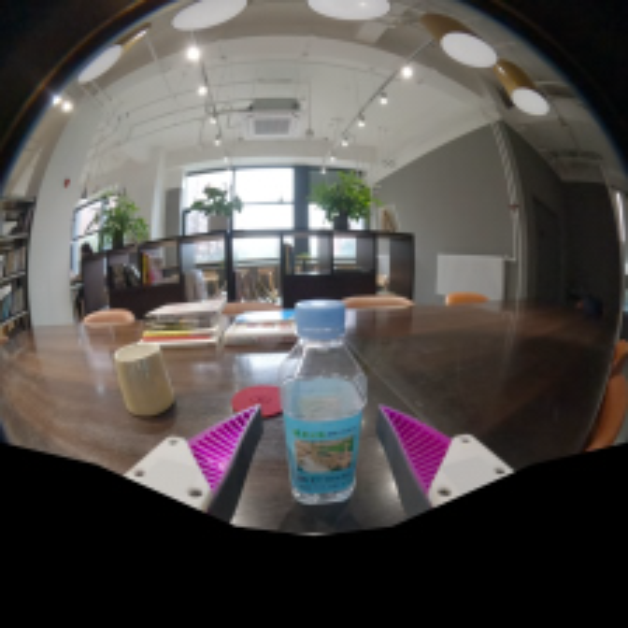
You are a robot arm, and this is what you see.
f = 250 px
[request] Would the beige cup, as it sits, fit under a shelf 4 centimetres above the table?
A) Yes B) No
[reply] B)
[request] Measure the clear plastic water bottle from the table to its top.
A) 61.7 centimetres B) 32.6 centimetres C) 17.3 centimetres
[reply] C)
